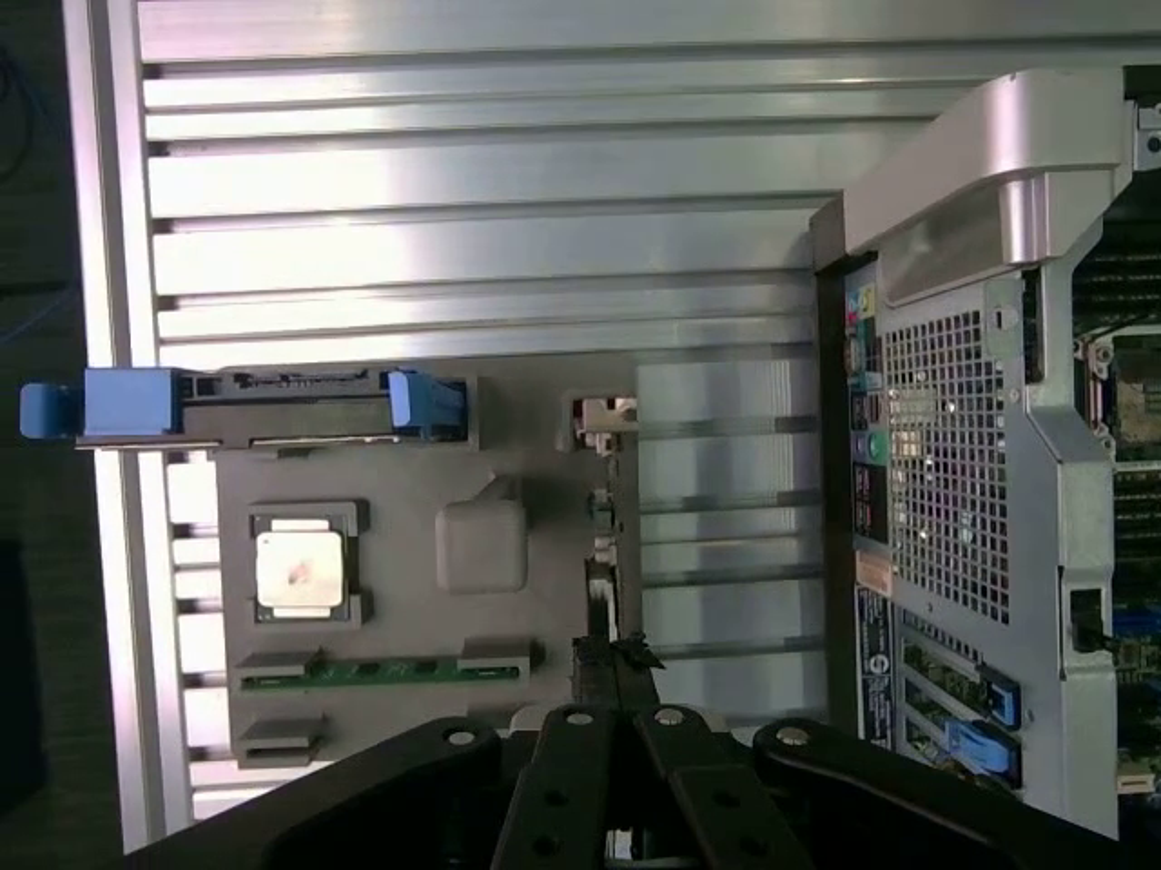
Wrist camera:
**Question:** How wide do my fingers need to spread to hold the square silver processor chip (centimeters)? Reply in plain English.
**Answer:** About 4.4 cm, judging by the image.

